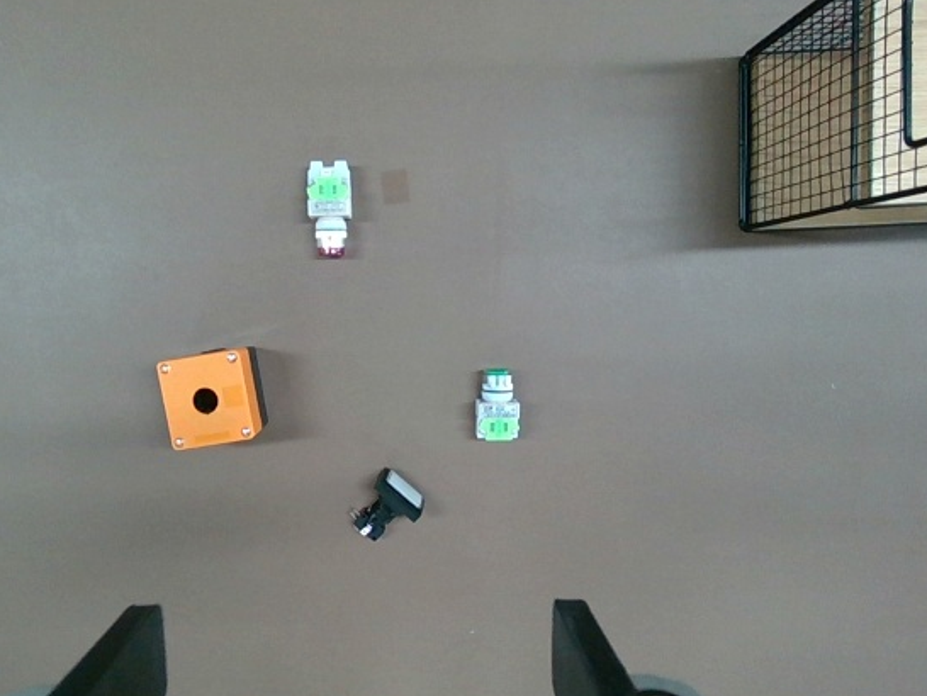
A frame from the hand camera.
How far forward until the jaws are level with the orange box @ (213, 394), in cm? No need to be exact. 40
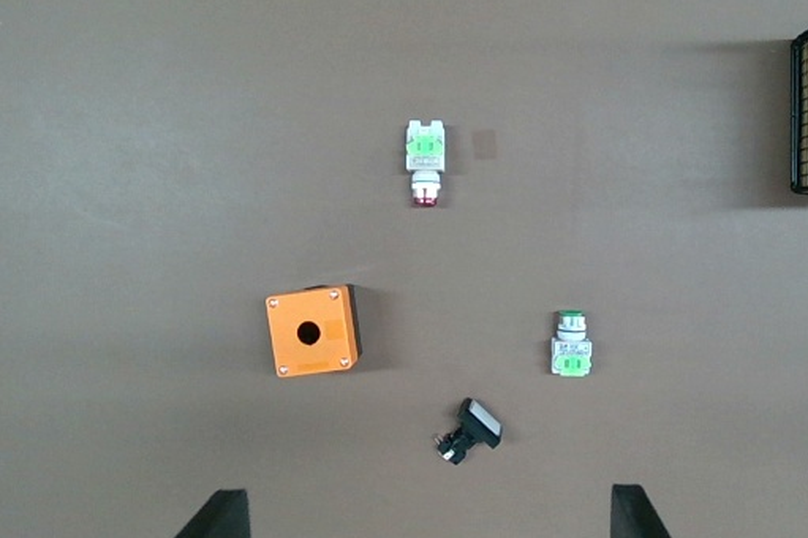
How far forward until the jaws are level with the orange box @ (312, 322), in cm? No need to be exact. 41
